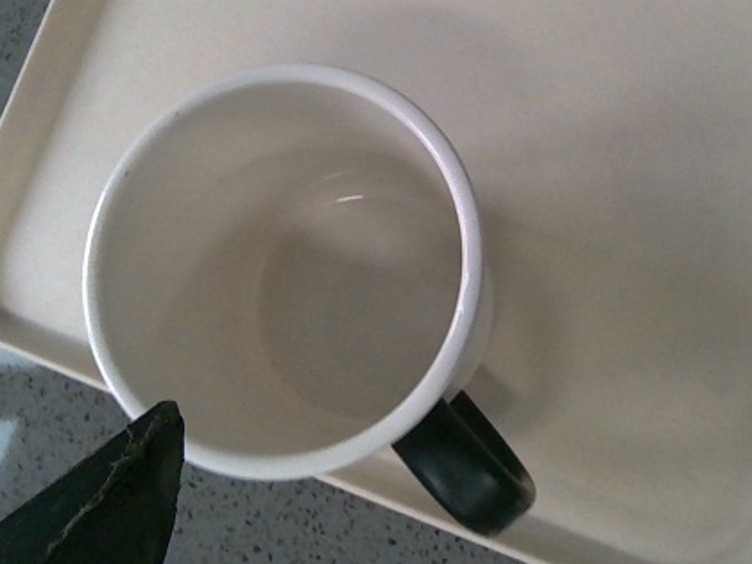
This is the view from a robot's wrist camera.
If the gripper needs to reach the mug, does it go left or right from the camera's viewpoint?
Left.
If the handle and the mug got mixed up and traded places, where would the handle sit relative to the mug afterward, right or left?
Left.
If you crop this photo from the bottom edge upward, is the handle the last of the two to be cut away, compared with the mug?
No.
